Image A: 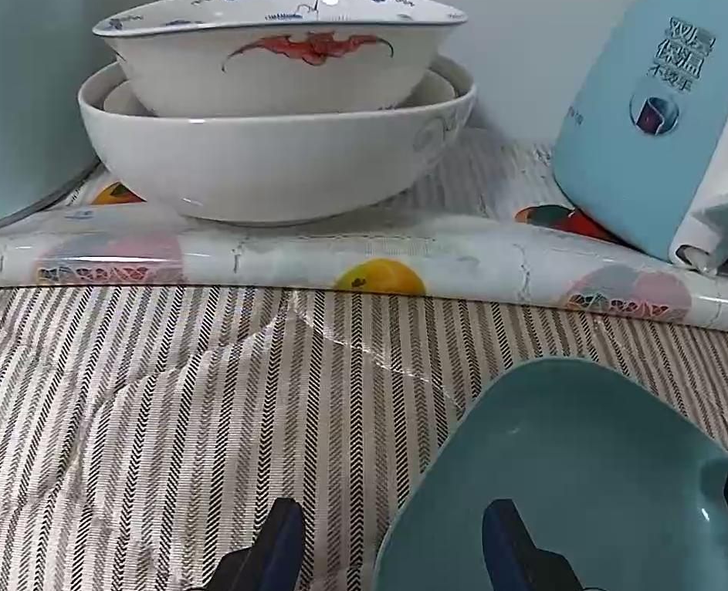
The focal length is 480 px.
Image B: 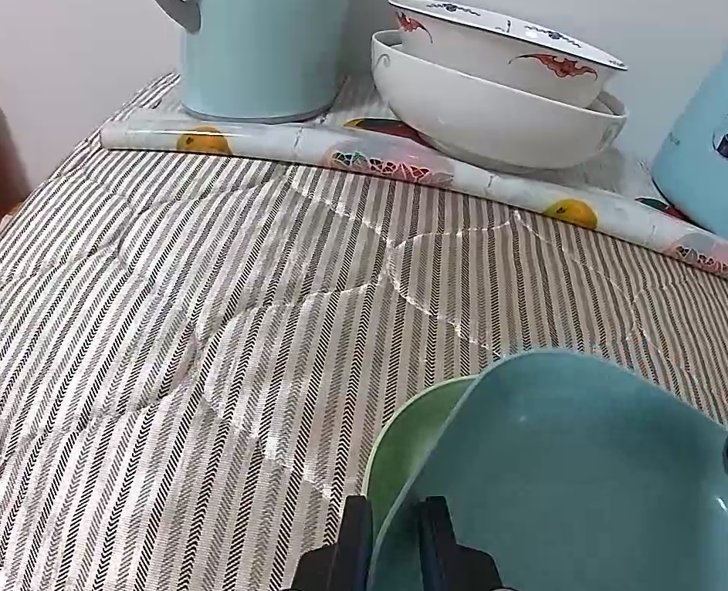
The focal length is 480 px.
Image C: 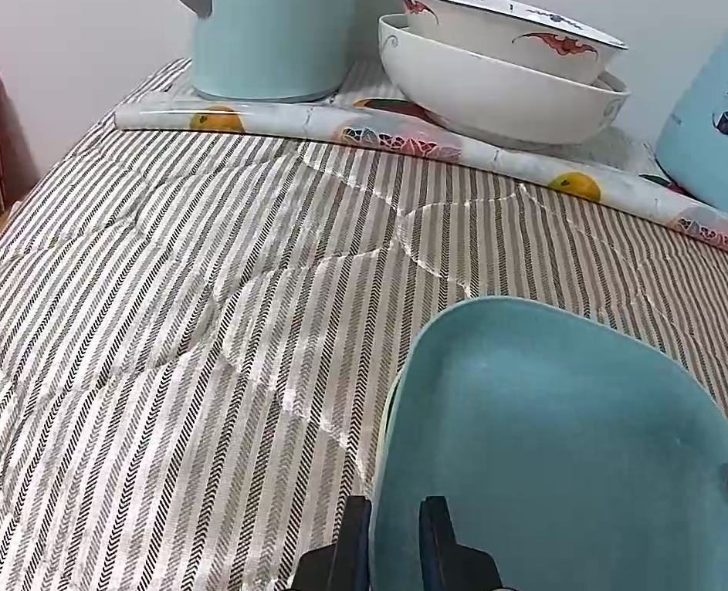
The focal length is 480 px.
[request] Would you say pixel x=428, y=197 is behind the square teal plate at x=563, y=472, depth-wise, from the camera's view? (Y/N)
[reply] Y
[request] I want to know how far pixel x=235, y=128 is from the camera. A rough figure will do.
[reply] Pixel x=235, y=128 appears at a camera distance of 12 in.
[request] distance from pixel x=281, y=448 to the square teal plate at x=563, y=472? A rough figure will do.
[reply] The direct distance between pixel x=281, y=448 and the square teal plate at x=563, y=472 works out to 4 in.
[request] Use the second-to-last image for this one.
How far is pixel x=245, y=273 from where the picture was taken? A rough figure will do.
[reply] Pixel x=245, y=273 lies at roughly 9 in from the camera.
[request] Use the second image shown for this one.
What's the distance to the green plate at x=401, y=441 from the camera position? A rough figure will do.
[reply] Judging by eye, the green plate at x=401, y=441 is 6 in from the camera.
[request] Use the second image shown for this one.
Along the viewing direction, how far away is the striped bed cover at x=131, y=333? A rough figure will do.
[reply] Looking through the camera, the striped bed cover at x=131, y=333 is about 8 in away.
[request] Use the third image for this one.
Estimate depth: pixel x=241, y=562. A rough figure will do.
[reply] Measured from the camera, pixel x=241, y=562 is 5 in away.
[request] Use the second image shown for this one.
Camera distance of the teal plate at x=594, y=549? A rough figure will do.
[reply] The teal plate at x=594, y=549 is at a depth of 5 in.
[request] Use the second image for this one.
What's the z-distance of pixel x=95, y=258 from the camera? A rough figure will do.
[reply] The distance between the lens and pixel x=95, y=258 is 9 in.
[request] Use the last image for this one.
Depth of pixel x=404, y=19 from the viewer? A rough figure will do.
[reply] Along the camera's viewing axis, pixel x=404, y=19 is 13 in out.
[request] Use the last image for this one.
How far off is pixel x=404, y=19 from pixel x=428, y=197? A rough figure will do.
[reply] The 3D distance between pixel x=428, y=197 and pixel x=404, y=19 comes to 6 in.
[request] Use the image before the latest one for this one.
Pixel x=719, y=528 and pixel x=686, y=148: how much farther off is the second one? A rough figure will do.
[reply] With pixel x=719, y=528 set to zero depth, pixel x=686, y=148 sits at 8 in.
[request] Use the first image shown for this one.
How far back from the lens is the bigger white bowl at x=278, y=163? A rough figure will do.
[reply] The distance from the camera to the bigger white bowl at x=278, y=163 is 6 in.
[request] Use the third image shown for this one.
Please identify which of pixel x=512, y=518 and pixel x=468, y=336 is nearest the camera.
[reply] When pixel x=512, y=518 and pixel x=468, y=336 are compared by distance to the camera, the closer is pixel x=512, y=518.
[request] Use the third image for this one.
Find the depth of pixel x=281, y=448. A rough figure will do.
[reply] Looking through the camera, pixel x=281, y=448 is about 6 in away.
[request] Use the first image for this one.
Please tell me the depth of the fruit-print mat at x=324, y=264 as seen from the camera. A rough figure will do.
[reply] The image puts the fruit-print mat at x=324, y=264 at a depth of 8 in.
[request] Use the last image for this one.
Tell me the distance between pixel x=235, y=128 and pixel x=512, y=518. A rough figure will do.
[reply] A string stretched from pixel x=235, y=128 to pixel x=512, y=518 would measure 11 in.
